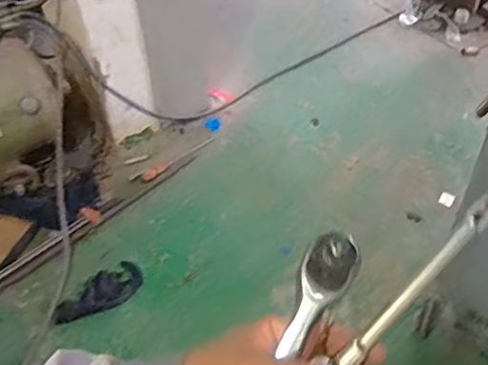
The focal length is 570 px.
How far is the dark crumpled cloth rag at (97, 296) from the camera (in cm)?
170.7
